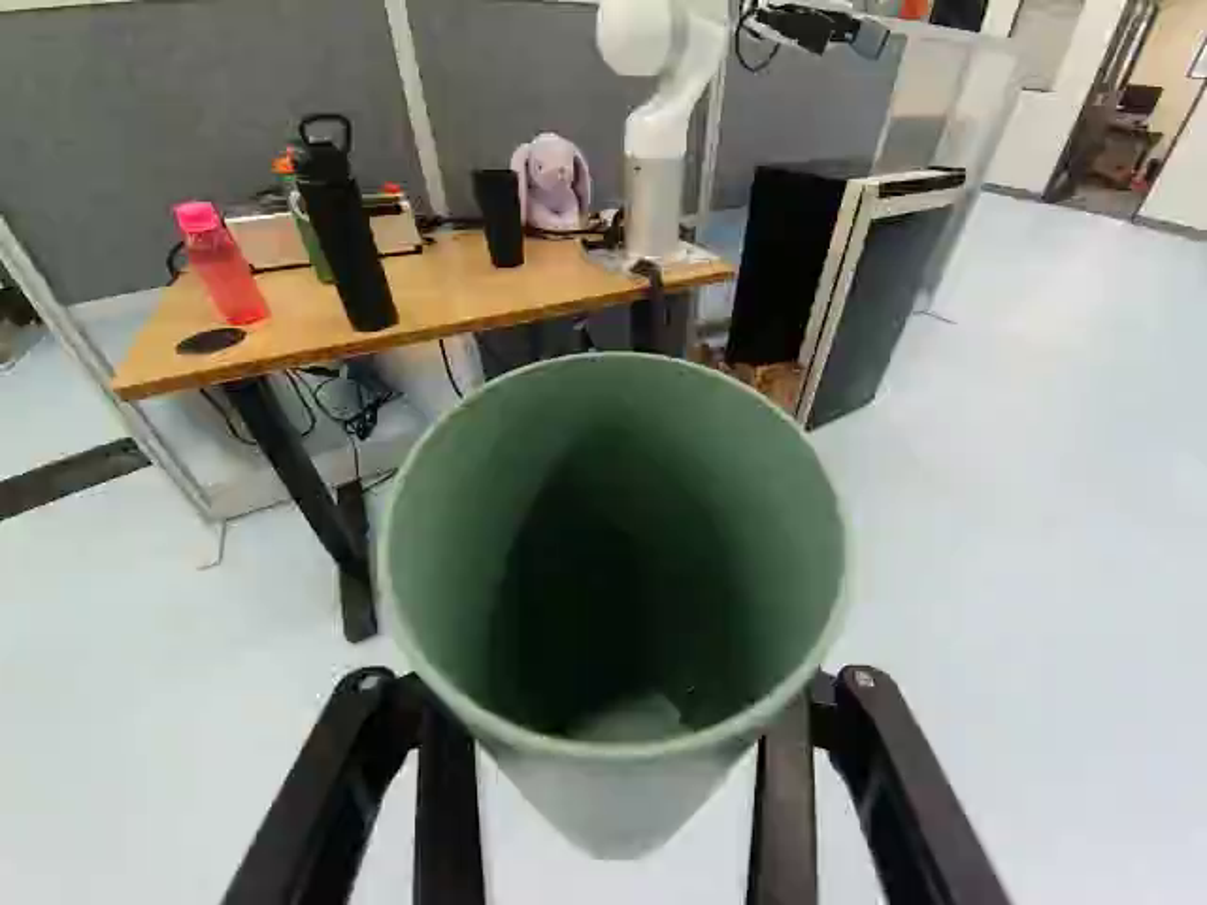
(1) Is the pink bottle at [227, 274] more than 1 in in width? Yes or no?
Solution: yes
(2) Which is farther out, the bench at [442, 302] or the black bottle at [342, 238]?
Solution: the bench
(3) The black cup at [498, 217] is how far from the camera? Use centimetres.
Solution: 88.1 cm
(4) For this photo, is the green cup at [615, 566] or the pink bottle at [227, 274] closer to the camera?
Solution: the green cup
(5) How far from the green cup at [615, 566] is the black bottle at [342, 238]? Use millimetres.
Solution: 680 mm
